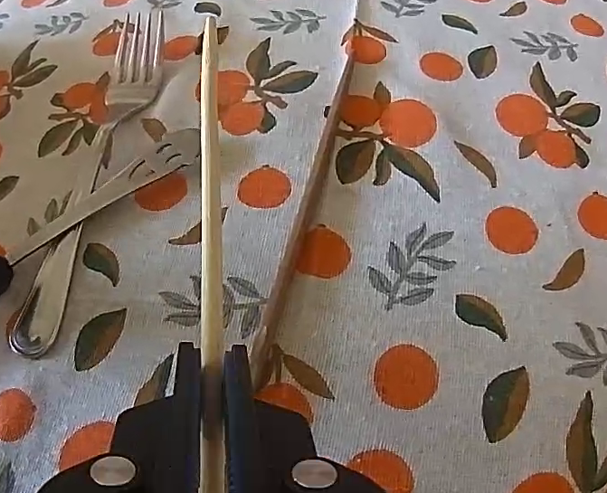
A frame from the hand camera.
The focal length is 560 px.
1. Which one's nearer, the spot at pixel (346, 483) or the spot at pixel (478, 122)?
spot at pixel (346, 483)
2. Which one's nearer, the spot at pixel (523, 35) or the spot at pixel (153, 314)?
spot at pixel (153, 314)
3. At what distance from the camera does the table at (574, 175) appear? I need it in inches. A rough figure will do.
8
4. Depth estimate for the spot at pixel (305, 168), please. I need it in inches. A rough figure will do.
9
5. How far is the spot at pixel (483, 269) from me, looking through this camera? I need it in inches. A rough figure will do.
8
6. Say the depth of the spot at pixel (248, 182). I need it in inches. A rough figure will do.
9
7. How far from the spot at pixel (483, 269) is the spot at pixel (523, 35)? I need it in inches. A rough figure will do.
6
